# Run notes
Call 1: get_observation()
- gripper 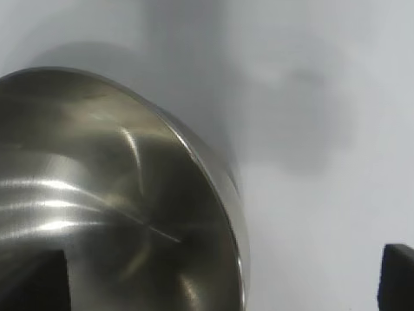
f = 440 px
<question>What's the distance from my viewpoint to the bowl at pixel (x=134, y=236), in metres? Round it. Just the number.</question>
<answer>0.32</answer>
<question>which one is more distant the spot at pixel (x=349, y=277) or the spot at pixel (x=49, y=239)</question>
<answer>spot at pixel (x=49, y=239)</answer>
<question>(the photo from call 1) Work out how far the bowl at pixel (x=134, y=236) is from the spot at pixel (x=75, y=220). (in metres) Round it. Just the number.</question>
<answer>0.05</answer>
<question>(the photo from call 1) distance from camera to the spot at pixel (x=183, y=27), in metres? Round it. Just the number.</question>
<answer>0.31</answer>
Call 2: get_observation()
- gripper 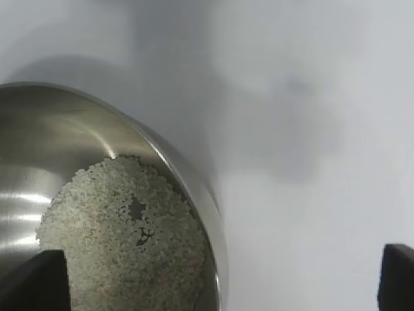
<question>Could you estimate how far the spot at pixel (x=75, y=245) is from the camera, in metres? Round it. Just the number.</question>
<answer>0.32</answer>
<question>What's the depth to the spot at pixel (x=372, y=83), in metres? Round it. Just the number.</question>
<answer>0.27</answer>
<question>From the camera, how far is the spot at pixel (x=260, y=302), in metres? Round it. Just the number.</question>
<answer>0.29</answer>
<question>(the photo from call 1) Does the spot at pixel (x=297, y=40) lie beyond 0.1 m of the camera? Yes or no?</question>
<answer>Yes</answer>
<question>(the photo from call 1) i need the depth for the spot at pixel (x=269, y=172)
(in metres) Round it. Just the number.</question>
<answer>0.29</answer>
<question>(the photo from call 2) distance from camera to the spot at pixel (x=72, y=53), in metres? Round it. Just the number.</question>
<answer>0.34</answer>
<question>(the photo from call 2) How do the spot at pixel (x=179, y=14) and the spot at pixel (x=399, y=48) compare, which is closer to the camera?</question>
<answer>spot at pixel (x=399, y=48)</answer>
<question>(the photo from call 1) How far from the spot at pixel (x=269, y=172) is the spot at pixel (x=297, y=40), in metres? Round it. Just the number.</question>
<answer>0.09</answer>
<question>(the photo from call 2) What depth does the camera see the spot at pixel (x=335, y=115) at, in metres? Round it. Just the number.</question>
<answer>0.28</answer>
